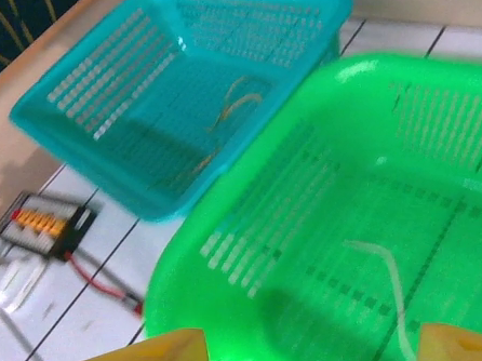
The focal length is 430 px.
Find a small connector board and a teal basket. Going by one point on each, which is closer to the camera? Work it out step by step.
Small connector board: pixel (48, 225), depth ≈ 48.2 cm
Teal basket: pixel (151, 106), depth ≈ 57.5 cm
Compare the depths: 48.2 < 57.5
Closer: small connector board
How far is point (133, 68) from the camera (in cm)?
57.2
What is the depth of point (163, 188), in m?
0.47
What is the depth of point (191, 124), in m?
0.52
